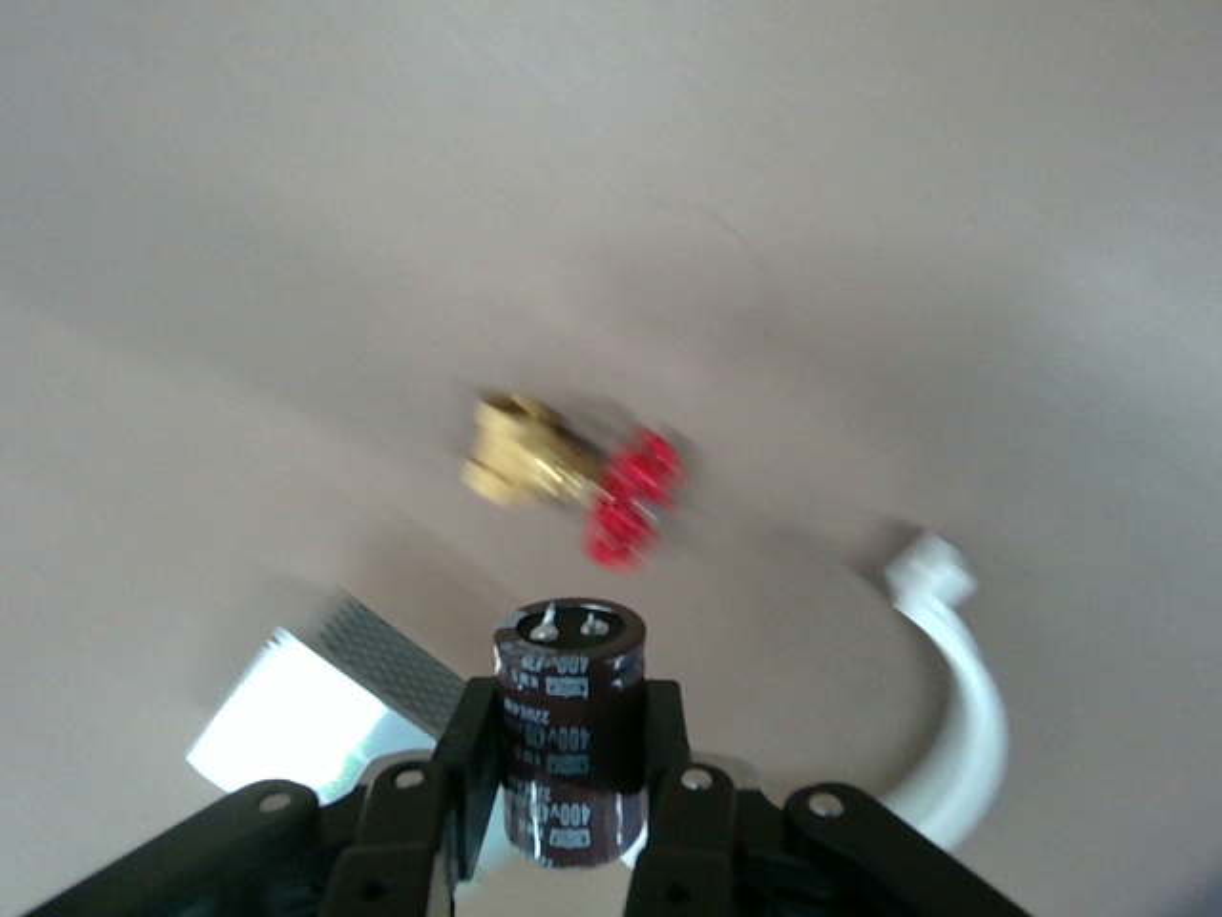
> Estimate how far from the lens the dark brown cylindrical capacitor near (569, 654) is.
13.3 cm.
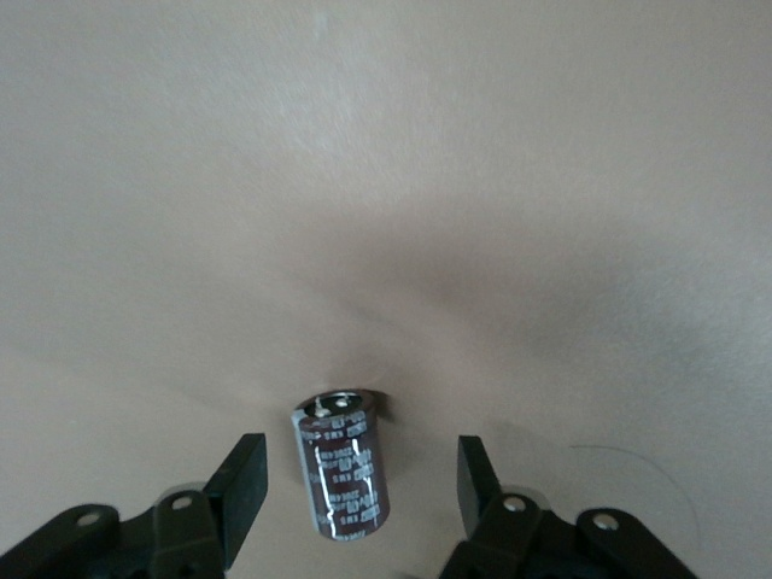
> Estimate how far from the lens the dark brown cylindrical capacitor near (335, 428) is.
16.0 cm.
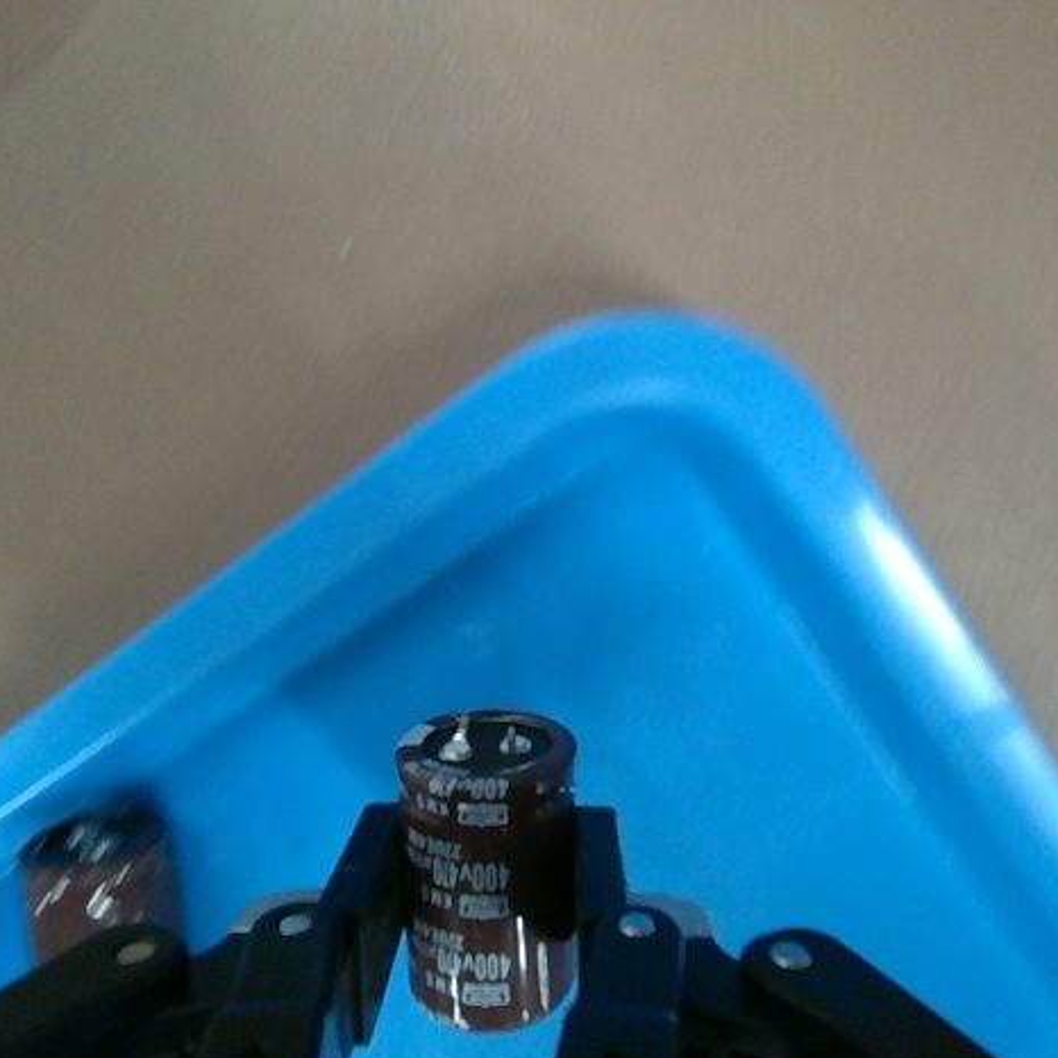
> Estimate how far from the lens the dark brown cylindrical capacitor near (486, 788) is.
12.9 cm.
